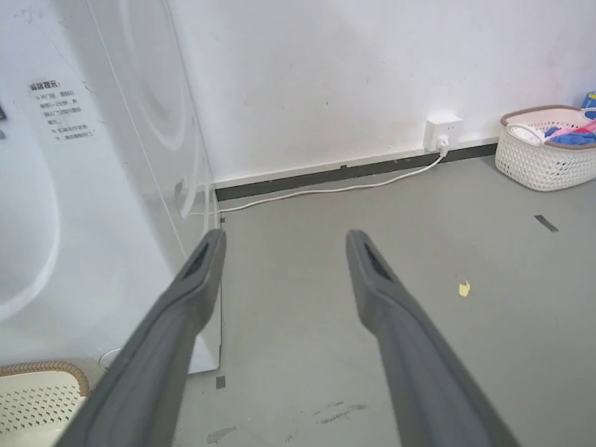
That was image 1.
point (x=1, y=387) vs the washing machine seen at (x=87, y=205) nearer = washing machine seen at (x=87, y=205)
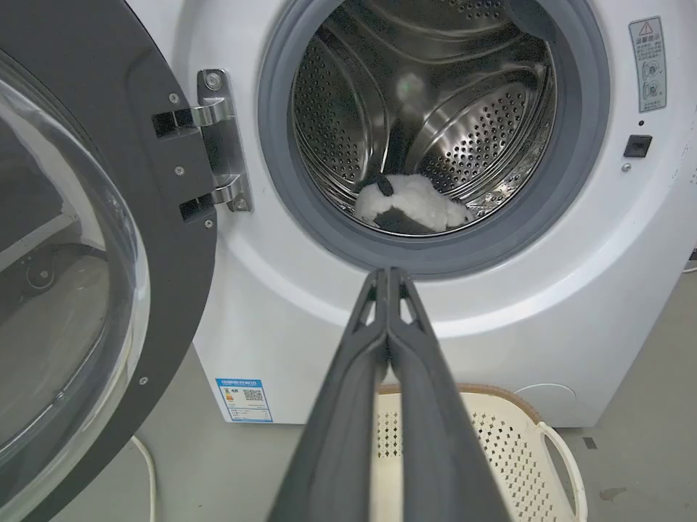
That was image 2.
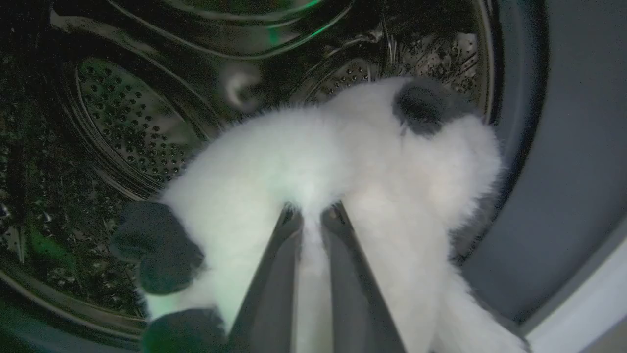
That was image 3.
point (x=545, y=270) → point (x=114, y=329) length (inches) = 10.6
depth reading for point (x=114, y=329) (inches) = 6.0
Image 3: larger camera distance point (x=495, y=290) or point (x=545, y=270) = point (x=495, y=290)
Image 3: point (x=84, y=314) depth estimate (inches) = 5.6
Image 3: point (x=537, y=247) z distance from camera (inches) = 5.3
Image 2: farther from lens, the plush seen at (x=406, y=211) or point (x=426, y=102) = point (x=426, y=102)
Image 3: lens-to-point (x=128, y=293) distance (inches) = 6.9
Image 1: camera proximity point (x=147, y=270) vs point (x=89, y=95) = point (x=89, y=95)
